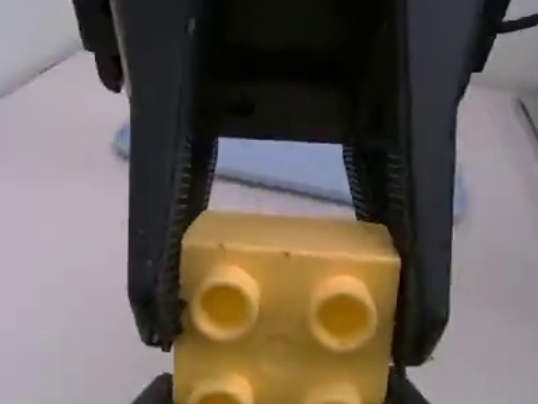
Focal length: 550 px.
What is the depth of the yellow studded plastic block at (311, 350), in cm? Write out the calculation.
Physical span ≈ 3.0 cm
Edge pixels: (178, 340), (388, 356)
Span in the image = √((388 − 178)² + (356 − 340)²) = 211 px
Depth = focal length × physical span ÷ span in the image = 550 × 3.0 ÷ 211 = 7.8 cm
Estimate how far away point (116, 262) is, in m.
0.45
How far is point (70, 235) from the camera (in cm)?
46.5
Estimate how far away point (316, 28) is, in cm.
12.3
